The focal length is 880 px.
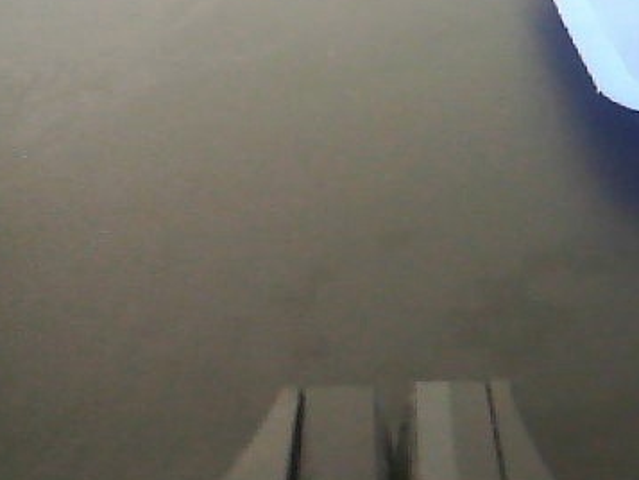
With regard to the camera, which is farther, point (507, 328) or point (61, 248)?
point (61, 248)

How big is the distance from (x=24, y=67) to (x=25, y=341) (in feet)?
0.888

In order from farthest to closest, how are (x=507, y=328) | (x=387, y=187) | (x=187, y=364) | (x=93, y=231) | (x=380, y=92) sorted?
(x=380, y=92), (x=93, y=231), (x=387, y=187), (x=187, y=364), (x=507, y=328)

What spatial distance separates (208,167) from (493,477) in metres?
0.350

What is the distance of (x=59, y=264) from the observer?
0.395 m

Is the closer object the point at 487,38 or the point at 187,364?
the point at 187,364

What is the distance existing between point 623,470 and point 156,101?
337 millimetres

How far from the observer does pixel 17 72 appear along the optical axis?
569 millimetres

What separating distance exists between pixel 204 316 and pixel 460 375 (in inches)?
4.22

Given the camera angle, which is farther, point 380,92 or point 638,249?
point 380,92

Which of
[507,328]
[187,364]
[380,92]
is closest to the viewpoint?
[507,328]

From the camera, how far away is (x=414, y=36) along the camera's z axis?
0.485 m

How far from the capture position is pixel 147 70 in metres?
0.529

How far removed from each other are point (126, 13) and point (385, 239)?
0.334 meters

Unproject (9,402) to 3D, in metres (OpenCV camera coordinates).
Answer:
(-0.112, 0.059, 0.335)

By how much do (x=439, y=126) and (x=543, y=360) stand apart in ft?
0.509

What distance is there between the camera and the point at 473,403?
103 millimetres

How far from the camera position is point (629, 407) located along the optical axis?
0.864 feet

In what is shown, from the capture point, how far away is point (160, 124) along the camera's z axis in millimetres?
475

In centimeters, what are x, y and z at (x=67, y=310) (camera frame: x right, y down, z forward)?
(-10.1, 2.8, 36.9)

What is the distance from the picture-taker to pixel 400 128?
415 mm

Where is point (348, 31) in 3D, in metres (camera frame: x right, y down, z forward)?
(0.017, -0.121, 0.508)

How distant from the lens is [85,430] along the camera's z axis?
0.314m
